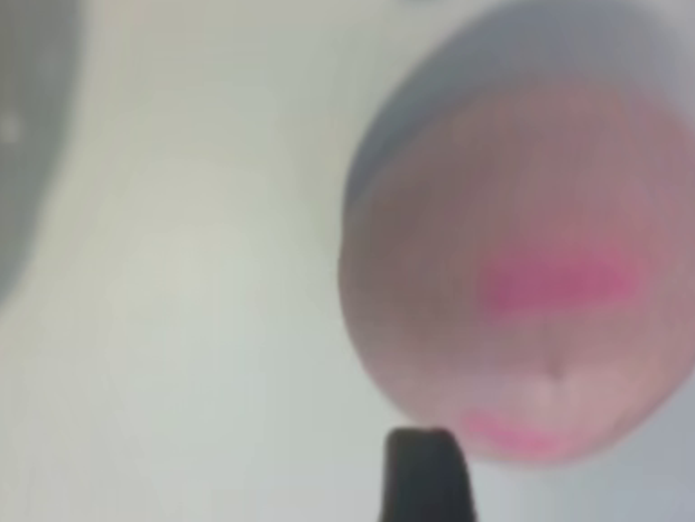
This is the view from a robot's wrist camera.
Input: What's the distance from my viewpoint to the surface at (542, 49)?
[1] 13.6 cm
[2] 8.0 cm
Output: [1] 13.6 cm
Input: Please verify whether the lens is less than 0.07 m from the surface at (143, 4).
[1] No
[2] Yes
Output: [1] No
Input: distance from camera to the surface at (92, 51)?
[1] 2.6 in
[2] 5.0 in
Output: [2] 5.0 in
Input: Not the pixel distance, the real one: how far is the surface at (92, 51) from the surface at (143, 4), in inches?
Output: 0.4 in
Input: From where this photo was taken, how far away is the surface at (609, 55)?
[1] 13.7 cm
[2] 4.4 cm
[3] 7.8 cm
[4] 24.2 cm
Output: [1] 13.7 cm
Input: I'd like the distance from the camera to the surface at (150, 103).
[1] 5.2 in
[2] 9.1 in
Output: [1] 5.2 in
